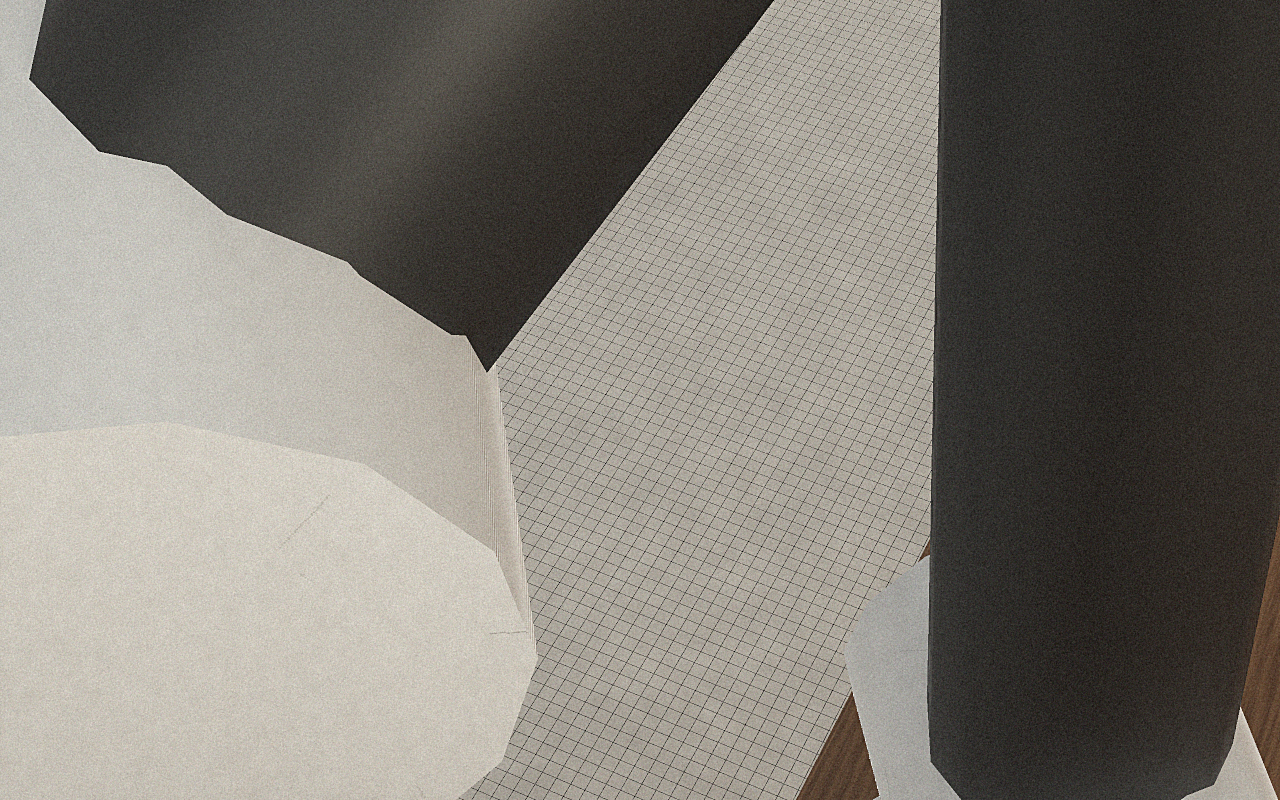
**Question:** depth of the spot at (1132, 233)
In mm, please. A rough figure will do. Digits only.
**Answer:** 375

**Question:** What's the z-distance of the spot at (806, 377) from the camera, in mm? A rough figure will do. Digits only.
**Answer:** 1713

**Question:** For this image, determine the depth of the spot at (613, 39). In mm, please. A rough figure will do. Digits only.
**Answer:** 258

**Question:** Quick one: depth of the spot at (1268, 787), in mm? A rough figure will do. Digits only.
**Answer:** 546

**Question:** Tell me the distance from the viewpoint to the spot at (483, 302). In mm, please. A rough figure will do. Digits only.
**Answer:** 271

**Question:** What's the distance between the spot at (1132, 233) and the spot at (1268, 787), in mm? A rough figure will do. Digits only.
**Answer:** 224

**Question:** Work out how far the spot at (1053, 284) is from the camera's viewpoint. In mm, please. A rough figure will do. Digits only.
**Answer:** 390

